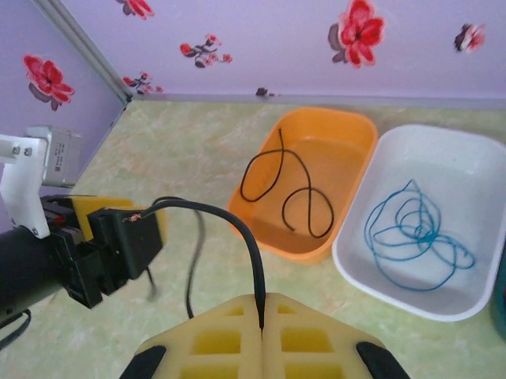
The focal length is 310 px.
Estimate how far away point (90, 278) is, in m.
0.219
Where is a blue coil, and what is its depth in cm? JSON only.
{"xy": [419, 209], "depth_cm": 42.6}
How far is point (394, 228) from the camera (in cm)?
42.3
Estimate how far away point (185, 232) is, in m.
0.525
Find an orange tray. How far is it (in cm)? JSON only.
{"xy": [334, 141], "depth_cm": 52.0}
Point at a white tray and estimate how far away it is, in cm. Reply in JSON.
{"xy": [457, 167], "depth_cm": 43.5}
